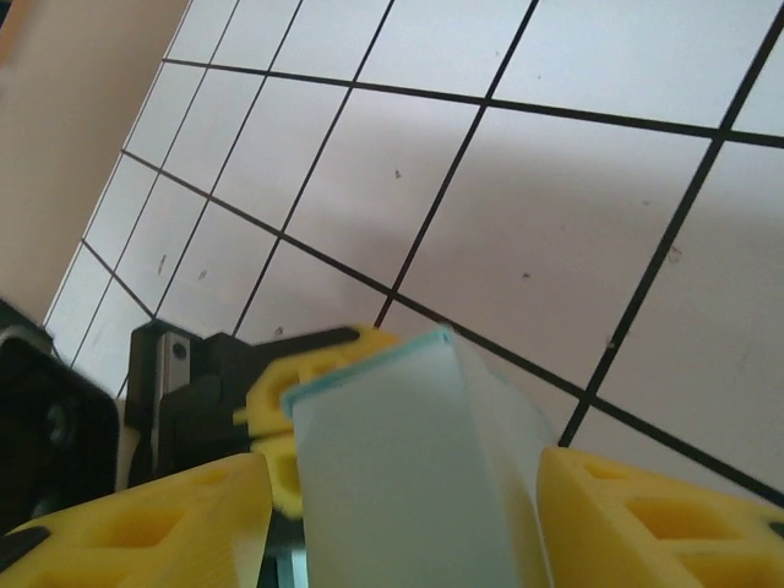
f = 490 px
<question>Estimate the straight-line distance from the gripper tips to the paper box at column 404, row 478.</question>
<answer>0.8 cm.</answer>
